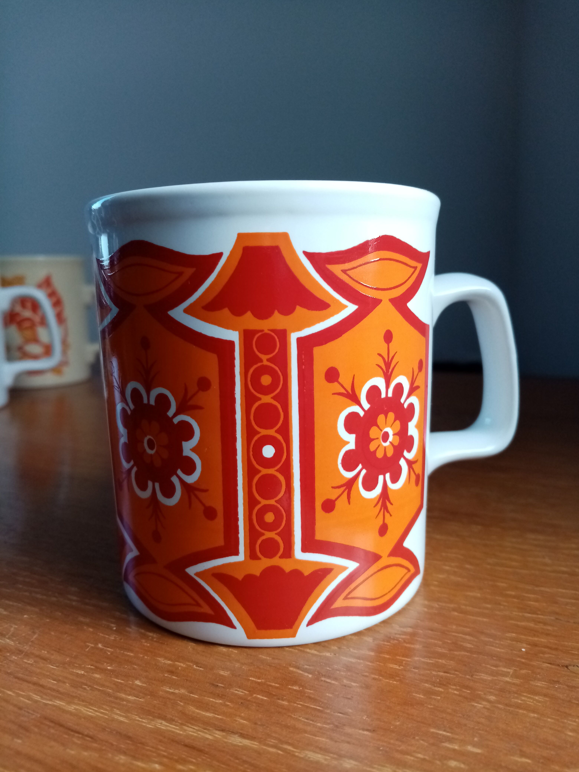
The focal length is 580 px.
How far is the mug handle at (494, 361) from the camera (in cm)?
14.9
